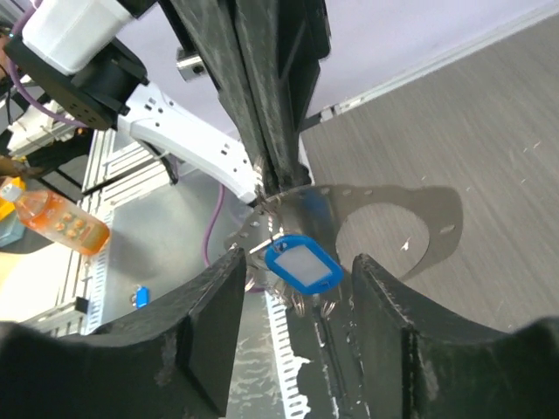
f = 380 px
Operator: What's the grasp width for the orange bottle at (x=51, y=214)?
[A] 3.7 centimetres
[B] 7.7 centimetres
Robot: [B] 7.7 centimetres
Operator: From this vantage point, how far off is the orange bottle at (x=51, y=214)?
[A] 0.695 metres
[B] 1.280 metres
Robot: [A] 0.695 metres
